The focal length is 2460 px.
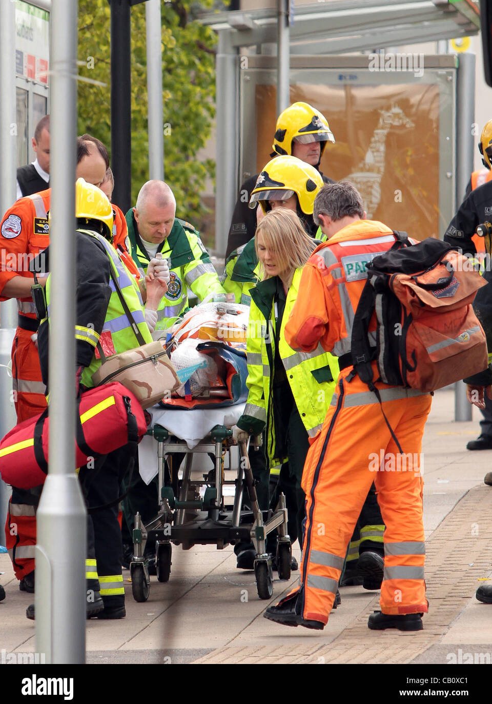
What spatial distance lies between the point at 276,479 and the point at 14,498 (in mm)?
1732

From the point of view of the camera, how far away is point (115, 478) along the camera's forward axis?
37.9ft

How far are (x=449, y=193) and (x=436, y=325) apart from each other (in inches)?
612

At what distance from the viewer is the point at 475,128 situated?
2457cm

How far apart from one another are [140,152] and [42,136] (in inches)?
1246

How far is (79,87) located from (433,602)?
2966 cm

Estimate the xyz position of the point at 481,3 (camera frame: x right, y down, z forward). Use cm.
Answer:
(76, -113, 800)

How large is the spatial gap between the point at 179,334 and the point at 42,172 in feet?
7.80

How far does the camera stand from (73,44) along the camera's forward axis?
7282 mm

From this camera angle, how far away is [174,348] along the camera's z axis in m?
12.5

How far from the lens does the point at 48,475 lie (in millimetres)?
7339

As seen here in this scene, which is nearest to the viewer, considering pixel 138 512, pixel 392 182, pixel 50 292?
pixel 50 292

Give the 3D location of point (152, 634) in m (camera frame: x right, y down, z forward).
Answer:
(-0.40, 1.23, 10.69)

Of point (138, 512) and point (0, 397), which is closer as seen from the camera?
point (138, 512)

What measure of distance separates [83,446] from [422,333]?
64.8 inches

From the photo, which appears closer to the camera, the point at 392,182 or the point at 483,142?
the point at 483,142

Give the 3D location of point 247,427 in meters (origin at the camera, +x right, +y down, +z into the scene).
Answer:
(0.01, 0.36, 11.71)

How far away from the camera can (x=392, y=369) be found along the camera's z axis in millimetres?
10055

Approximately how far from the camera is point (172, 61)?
4503 cm

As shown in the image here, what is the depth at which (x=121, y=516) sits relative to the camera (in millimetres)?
13476

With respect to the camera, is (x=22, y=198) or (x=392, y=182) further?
(x=392, y=182)

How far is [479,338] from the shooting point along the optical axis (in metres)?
10.3

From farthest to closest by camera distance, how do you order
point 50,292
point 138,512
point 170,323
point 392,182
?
point 392,182 > point 170,323 > point 138,512 > point 50,292
